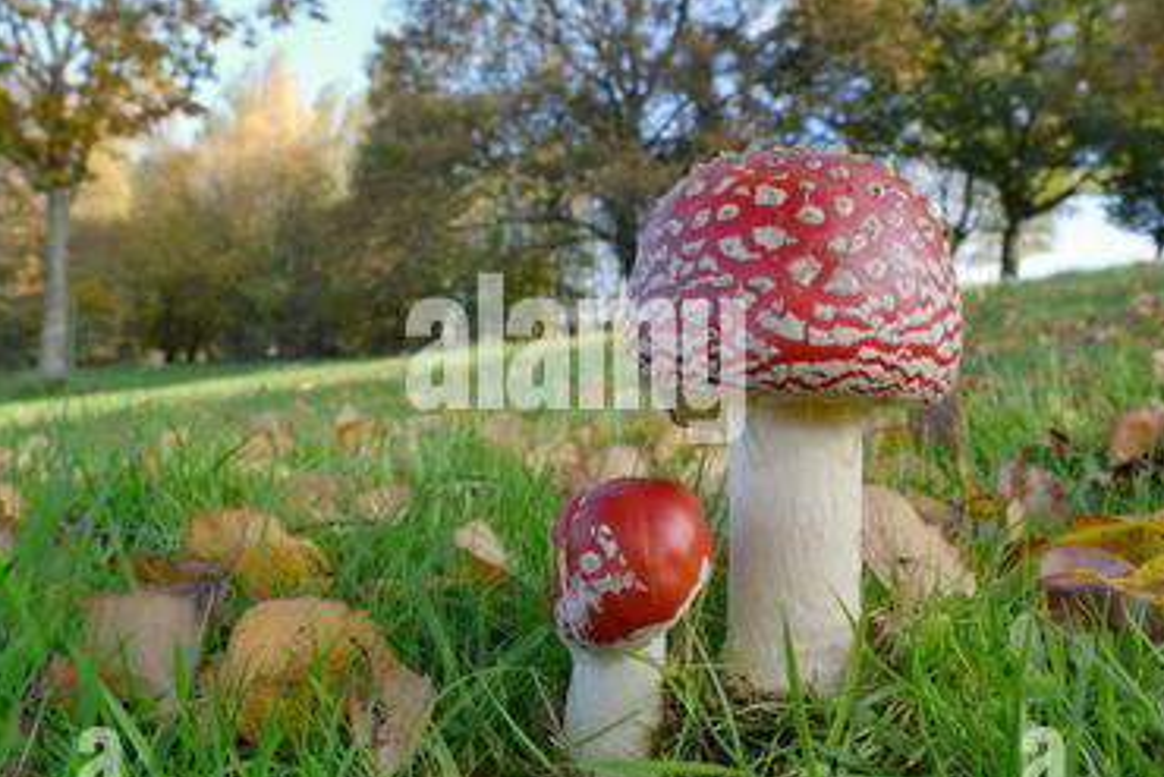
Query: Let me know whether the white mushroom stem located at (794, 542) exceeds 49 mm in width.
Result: No.
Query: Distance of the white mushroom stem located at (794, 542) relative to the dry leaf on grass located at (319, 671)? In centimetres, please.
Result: 12.3 cm.
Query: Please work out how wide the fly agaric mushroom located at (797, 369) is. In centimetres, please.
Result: 7.5 cm.
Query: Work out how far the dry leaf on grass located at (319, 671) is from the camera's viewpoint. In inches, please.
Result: 9.9 in.
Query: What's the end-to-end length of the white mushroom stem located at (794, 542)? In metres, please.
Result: 0.076 m.
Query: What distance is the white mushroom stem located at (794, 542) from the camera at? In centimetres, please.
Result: 28.3 cm.
